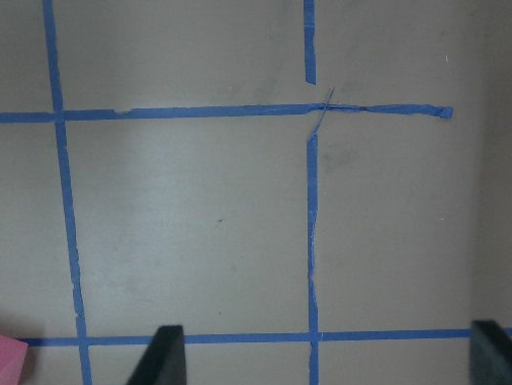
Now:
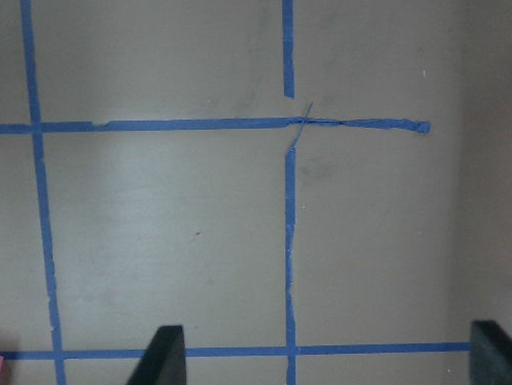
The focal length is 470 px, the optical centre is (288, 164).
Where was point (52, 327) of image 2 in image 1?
[76, 314]
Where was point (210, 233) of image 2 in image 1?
[233, 220]
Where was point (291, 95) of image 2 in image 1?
[313, 82]
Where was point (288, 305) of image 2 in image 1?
[310, 291]
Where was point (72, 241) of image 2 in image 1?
[95, 229]
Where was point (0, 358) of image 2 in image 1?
[25, 344]
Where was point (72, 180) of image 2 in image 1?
[95, 168]
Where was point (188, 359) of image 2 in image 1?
[211, 345]
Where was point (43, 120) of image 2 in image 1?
[65, 108]
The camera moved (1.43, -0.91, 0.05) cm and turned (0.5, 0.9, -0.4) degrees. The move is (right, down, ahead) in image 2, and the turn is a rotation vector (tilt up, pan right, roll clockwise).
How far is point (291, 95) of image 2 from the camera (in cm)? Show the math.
In image 1: (313, 82)
Lens distortion: small
Without the rotation = (313, 82) rotated by (-0.5, -0.9, 0.4) degrees = (306, 86)
Parallax in x = 306 - 291 = 15 px
Pixels from centre = 306 - 288 = 18 px
Depth = (focal length * move right - pixels from centre * move ahead) / parallax = (470 * 1.43 - 18 * 0.05) / 15 = (672.1 - 0.9) / 15 = 671.2 / 15 = 44.7 cm
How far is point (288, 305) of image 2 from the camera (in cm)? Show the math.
In image 1: (310, 291)
Lens distortion: small
Without the rotation = (310, 291) rotated by (-0.5, -0.9, 0.4) degrees = (302, 295)
Parallax in x = 302 - 288 = 14 px
Pixels from centre = 302 - 288 = 14 px
Depth = (focal length * move right - pixels from centre * move ahead) / parallax = (470 * 1.43 - 14 * 0.05) / 14 = (672.1 - 0.7) / 14 = 671.4 / 14 = 48.0 cm
